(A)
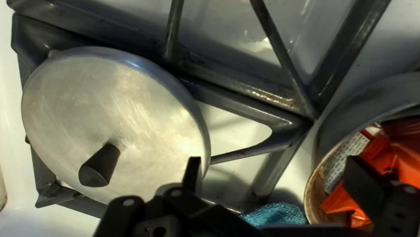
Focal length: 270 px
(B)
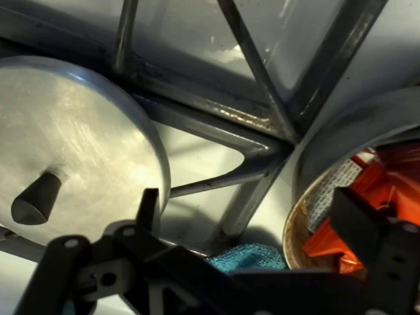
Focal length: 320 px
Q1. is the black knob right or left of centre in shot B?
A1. left

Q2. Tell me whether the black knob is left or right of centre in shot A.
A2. left

